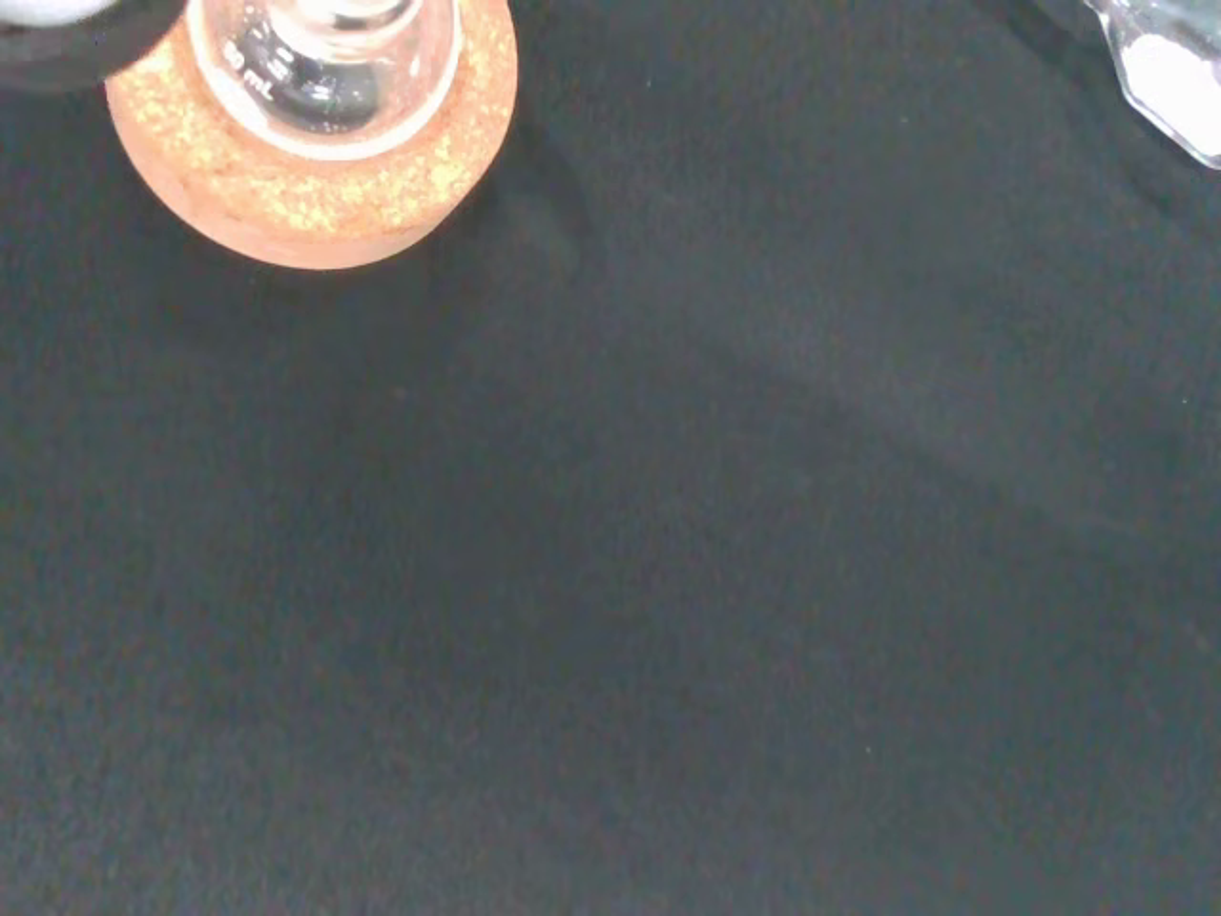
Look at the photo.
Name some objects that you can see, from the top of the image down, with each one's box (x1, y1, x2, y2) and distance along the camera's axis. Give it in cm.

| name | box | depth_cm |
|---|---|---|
| round cork stand | [107, 0, 517, 269] | 21.8 |
| clear plastic object | [187, 0, 462, 160] | 21.2 |

